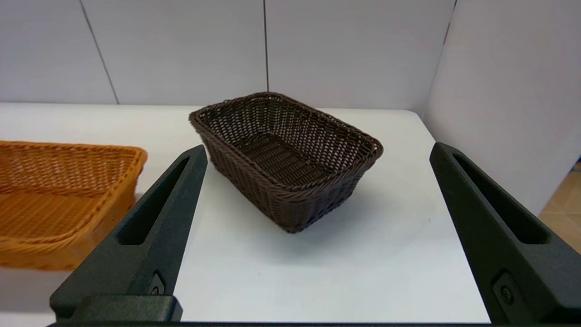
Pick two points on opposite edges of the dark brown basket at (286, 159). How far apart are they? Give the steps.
Physical span ≈ 19.7 cm
Edges: (239, 191), (310, 106)
Span in pixels = √((310 − 239)² + (191 − 106)²) = 111 px
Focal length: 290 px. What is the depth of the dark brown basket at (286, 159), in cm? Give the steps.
Distance = focal length × physical span ÷ span in pixels = 290 × 19.7 ÷ 111 = 51.5 cm
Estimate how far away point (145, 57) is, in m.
0.707
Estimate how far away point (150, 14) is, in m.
0.645
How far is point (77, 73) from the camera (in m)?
0.743
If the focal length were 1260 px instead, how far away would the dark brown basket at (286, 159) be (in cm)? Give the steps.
Distance = focal length × physical span ÷ span in pixels = 1260 × 19.7 ÷ 111 = 223.6 cm
